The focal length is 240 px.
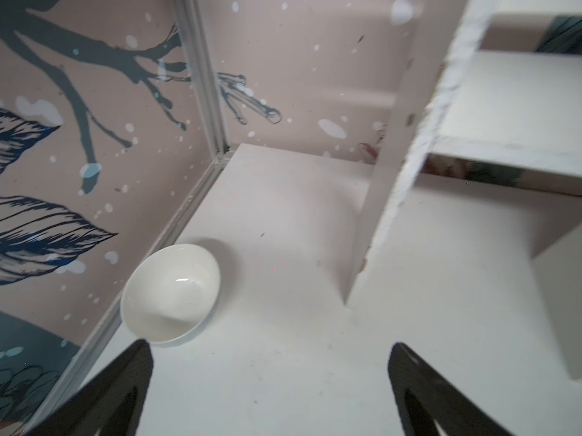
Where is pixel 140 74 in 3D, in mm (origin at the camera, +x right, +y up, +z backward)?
(-235, 209, -358)

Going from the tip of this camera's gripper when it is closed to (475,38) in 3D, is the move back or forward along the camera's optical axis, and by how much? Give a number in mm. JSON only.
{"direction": "forward", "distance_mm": 19}

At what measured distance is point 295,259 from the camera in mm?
385

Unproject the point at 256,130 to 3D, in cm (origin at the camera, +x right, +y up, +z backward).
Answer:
(-8.3, 19.5, -57.4)

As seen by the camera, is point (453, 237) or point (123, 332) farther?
point (453, 237)

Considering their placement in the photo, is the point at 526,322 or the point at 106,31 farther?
the point at 526,322

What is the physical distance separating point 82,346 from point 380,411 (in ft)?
1.348

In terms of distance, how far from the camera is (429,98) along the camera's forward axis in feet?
0.453

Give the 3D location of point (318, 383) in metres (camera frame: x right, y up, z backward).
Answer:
(0.030, -0.178, -0.287)

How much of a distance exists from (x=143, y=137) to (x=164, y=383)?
34.1cm

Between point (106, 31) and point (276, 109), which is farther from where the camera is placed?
point (276, 109)

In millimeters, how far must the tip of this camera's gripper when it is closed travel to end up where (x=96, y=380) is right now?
57

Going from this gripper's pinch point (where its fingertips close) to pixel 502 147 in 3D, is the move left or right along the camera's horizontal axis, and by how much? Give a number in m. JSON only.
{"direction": "right", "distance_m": 0.125}

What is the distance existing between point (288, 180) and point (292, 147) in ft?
0.394

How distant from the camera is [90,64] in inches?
11.19

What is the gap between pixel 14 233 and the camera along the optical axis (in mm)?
240

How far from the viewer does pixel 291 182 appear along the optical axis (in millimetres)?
494

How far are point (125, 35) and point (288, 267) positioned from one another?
0.390m

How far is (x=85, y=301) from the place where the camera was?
13.21 inches

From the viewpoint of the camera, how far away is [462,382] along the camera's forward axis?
293 millimetres

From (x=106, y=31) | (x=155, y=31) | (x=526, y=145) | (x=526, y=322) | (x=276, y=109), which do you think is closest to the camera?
(x=526, y=145)

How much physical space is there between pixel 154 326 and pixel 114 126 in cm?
26.7

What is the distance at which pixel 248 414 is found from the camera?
0.878ft

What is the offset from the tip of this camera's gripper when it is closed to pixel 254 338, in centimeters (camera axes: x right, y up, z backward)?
(-4.0, -9.6, -21.8)

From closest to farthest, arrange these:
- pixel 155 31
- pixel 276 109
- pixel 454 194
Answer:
pixel 155 31
pixel 454 194
pixel 276 109

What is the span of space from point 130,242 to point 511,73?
51.0cm

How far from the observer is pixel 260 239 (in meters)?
0.407
